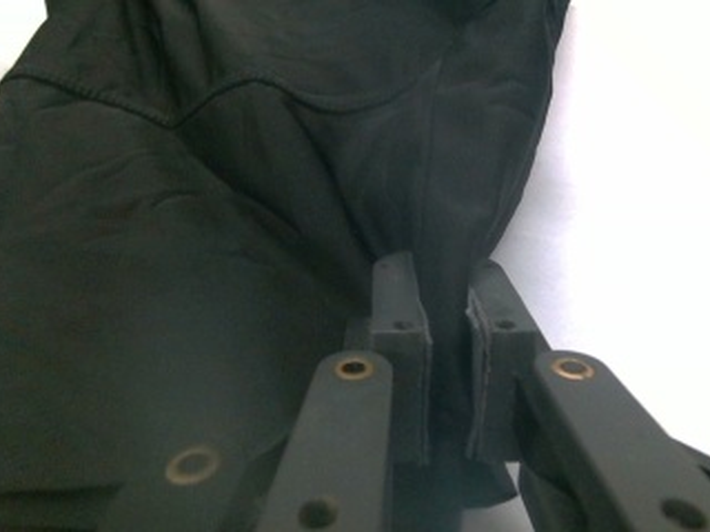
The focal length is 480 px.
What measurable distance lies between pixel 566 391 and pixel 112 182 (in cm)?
18.6

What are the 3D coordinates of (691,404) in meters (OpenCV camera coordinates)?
(0.087, 0.036, 0.119)

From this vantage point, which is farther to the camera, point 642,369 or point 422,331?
point 642,369

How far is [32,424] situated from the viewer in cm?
14.8

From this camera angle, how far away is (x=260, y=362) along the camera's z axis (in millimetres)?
134

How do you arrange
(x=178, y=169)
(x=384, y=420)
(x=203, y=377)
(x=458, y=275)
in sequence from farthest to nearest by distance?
1. (x=178, y=169)
2. (x=203, y=377)
3. (x=458, y=275)
4. (x=384, y=420)

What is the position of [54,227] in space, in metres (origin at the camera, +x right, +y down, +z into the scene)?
(-0.113, -0.015, 0.191)

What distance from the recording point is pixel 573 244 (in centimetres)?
14.9

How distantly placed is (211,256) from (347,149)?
59mm

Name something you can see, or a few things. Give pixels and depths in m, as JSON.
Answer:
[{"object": "cloth", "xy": [196, 222], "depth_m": 0.178}]

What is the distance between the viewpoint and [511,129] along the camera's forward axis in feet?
0.445

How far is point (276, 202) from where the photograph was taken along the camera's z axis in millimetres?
171

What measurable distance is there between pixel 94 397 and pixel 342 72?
5.43 inches

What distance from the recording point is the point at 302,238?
16.3 cm

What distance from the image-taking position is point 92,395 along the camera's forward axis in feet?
0.503

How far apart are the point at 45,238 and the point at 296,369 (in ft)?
0.407

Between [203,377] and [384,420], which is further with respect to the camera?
[203,377]

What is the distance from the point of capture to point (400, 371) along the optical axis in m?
0.080
